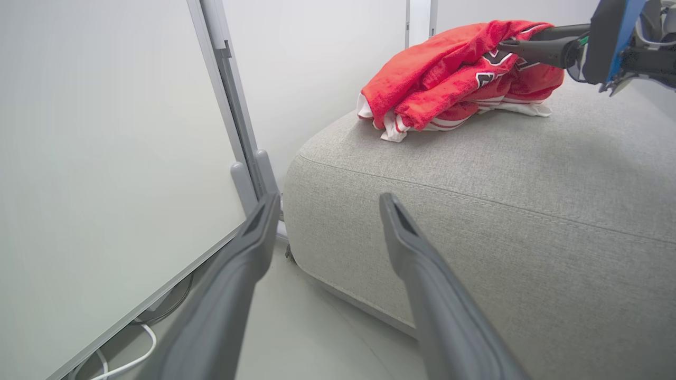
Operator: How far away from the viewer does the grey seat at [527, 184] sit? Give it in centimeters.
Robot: 25.6 cm.
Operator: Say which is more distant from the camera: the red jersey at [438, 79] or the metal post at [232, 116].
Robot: The metal post.
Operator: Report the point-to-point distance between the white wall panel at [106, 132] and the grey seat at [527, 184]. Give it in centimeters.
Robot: 59.5 cm.
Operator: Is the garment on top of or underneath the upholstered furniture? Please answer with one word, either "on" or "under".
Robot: On
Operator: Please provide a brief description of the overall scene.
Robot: A red and white garment lies crumpled on a large grey upholstered piece of furniture, with a dark robotic gripper reaching it from the right. White panels with metal posts stand behind and to the left, and a white cable is visible near the floor. Two grey gripper fingers extend into view from the bottom edge.
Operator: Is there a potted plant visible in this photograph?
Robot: No, there is not.
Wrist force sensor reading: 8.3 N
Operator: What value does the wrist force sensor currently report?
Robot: 8.3 N
